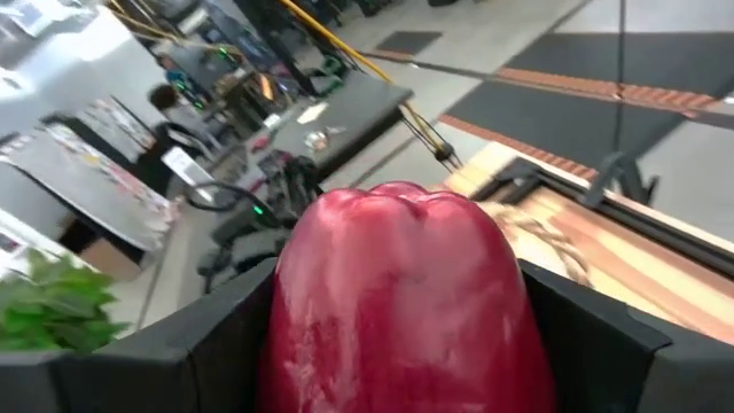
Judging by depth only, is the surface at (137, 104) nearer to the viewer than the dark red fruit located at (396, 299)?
no
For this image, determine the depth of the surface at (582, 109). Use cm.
roughly 204.0 cm
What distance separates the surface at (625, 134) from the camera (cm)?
roughly 174.2 cm
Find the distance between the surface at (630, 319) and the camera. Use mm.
roughly 68 mm
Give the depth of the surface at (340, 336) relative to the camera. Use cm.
roughly 7.0 cm
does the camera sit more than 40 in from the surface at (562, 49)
yes
